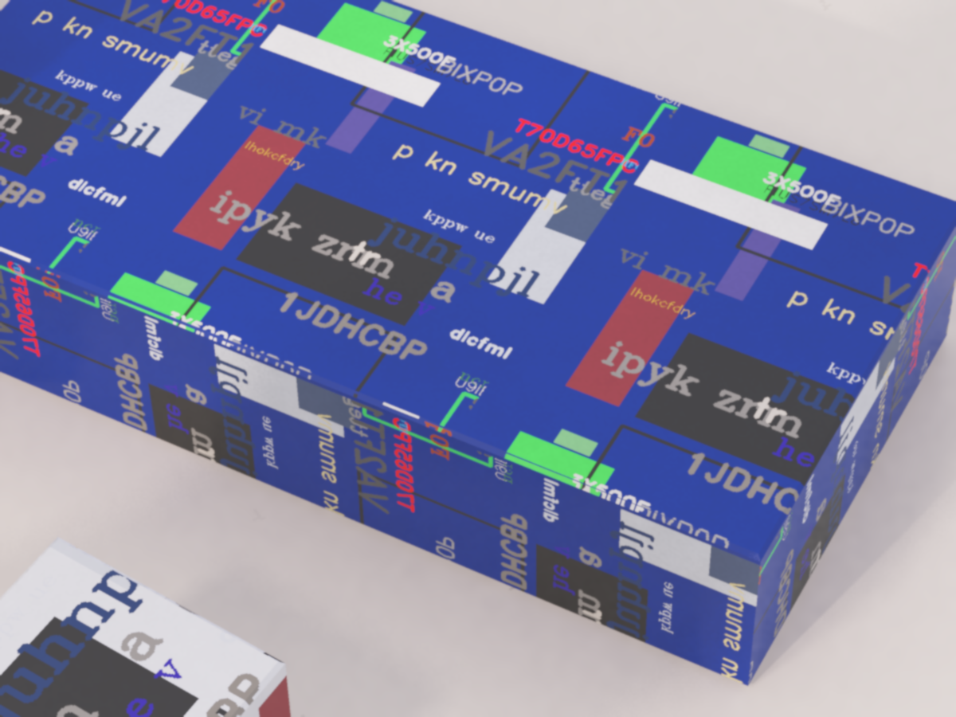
Q: What distance is there between the surface at (52, 342) and the surface at (242, 342)? Reply in plain English.
A: The surface at (52, 342) and the surface at (242, 342) are 4.7 centimeters apart.
Q: What distance is there between the surface at (255, 132) and the surface at (915, 247)? Reply in plain English.
A: The surface at (255, 132) and the surface at (915, 247) are 12.4 centimeters apart.
Q: What distance is there between the surface at (9, 79) and the surface at (793, 169)? Reply in plain English.
A: The surface at (9, 79) and the surface at (793, 169) are 14.9 centimeters apart.
